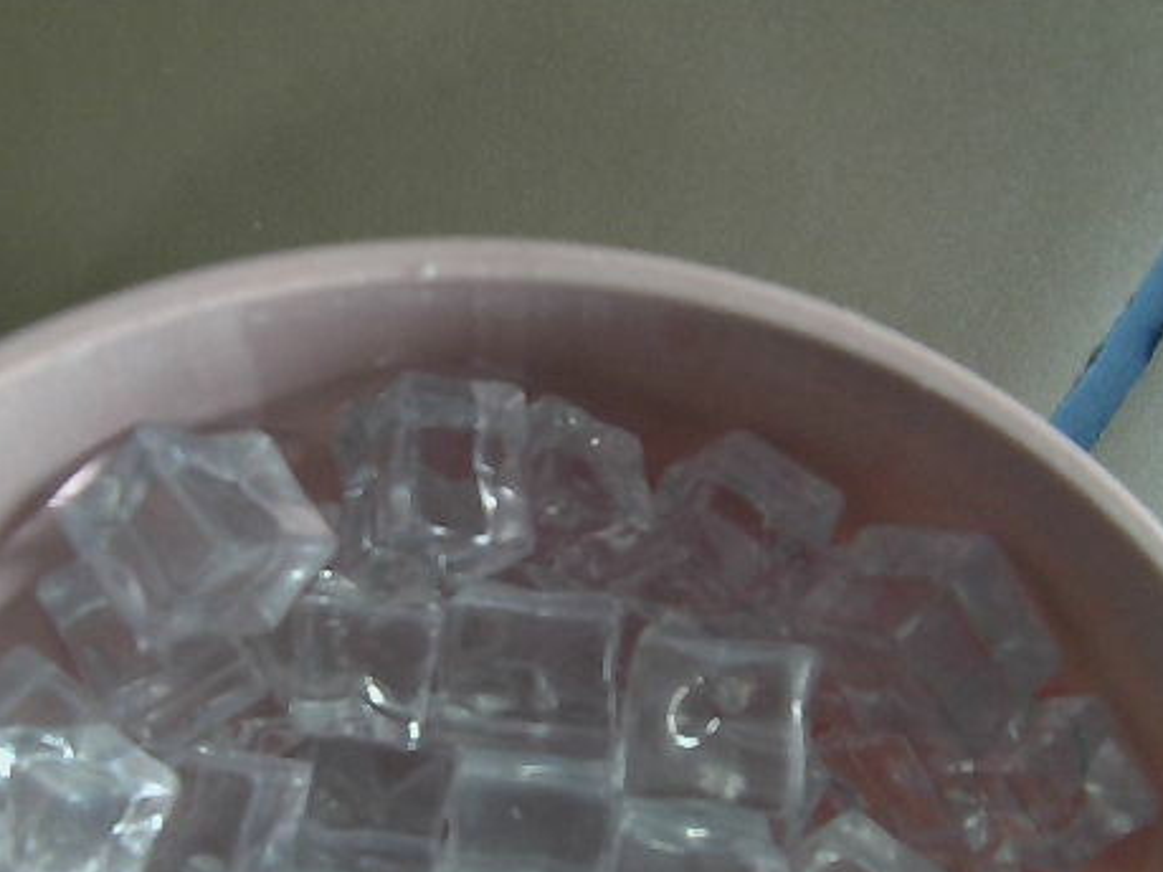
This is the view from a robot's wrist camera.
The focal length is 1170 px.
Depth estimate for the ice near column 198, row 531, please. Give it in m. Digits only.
0.146
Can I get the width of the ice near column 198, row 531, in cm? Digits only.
2.8
